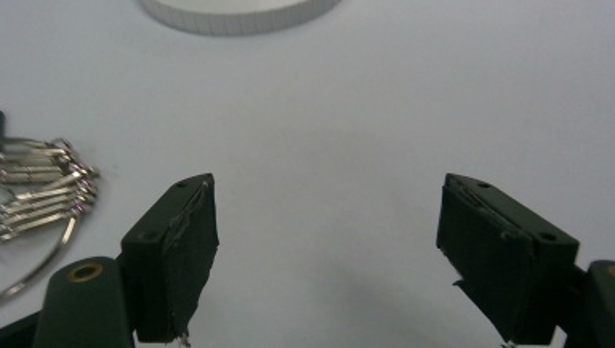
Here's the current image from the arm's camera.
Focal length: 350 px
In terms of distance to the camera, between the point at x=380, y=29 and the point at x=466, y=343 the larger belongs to the point at x=380, y=29.
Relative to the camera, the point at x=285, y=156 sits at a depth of 17 centimetres.
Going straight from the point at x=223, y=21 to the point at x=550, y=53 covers 21 centimetres.
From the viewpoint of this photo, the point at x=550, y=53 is 22 centimetres away.
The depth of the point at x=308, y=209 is 16 centimetres.
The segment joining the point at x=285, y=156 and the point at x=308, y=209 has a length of 3 centimetres.
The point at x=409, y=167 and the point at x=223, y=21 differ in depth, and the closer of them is the point at x=409, y=167.
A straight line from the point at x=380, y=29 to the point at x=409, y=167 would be 12 centimetres long.
